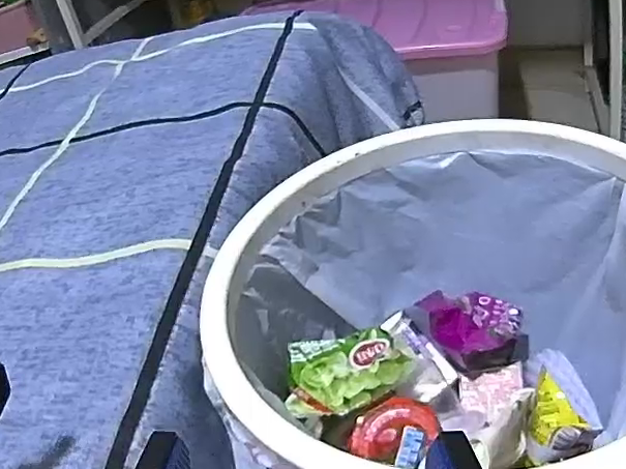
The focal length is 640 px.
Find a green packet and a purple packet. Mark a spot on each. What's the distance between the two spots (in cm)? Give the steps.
Green packet: at (337, 378), depth: about 30.6 cm
Purple packet: at (475, 326), depth: about 33.3 cm
Difference across the image: about 7.9 cm
Depth difference = 33.3 - 30.6 = 2.7 cm
Total distance = sqrt(difference across the image^2 + depth difference^2) = sqrt(7.9^2 + 2.7^2) = 8.3 cm
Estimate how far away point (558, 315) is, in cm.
35.4
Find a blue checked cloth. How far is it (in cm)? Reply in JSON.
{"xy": [56, 205], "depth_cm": 38.8}
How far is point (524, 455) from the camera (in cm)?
27.6
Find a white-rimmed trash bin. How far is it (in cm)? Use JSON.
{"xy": [619, 265], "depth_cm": 31.2}
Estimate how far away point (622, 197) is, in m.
0.304
